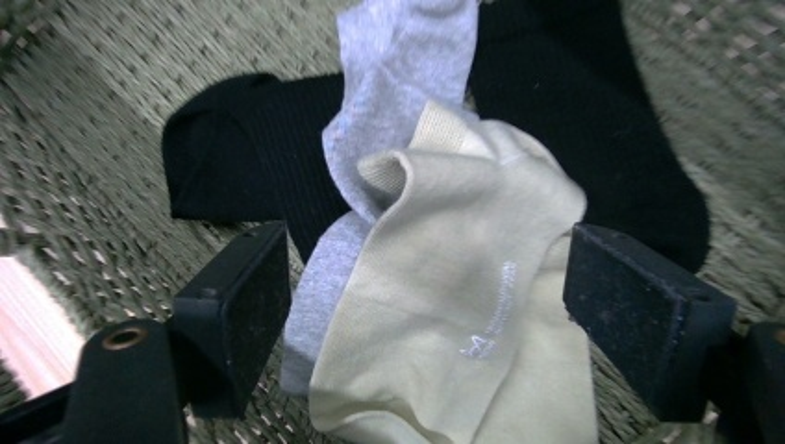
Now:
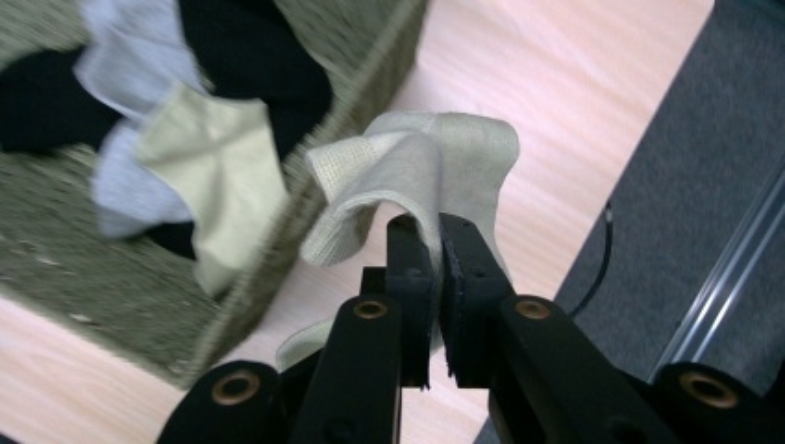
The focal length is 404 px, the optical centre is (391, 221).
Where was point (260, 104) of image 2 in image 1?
hidden
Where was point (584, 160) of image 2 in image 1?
out of view
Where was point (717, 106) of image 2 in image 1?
out of view
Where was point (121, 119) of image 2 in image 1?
[345, 204]
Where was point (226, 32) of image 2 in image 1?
[546, 97]
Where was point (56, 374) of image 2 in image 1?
out of view
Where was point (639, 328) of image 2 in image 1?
out of view
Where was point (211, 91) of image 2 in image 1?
hidden
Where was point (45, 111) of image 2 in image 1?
[241, 166]
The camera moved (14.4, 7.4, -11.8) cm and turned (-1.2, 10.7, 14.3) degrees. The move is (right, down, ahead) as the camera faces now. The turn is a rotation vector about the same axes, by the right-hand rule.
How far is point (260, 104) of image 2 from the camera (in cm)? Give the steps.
In image 1: hidden, so can't triangulate
Estimated depth ≈ 29.7 cm
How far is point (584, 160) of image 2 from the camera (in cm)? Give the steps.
In image 1: out of view, so can't triangulate
Estimated depth ≈ 32.3 cm
